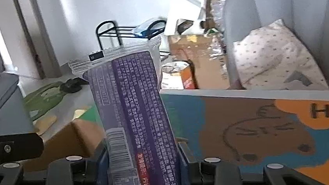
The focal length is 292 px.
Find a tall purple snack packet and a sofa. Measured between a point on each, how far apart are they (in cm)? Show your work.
Tall purple snack packet: pixel (138, 128), depth ~ 12.6 cm
Sofa: pixel (5, 97), depth ~ 157.2 cm
Gap in the image plane ~ 83.5 cm
Depth gap = 157.2 - 12.6 = 144.6 cm
Straight-line distance = sqrt(gap in the image plane**2 + depth gap**2) = sqrt(83.5**2 + 144.6**2) = 167.0 cm
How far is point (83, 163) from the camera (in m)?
0.10
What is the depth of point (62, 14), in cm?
286.8
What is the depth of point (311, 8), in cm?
85.6
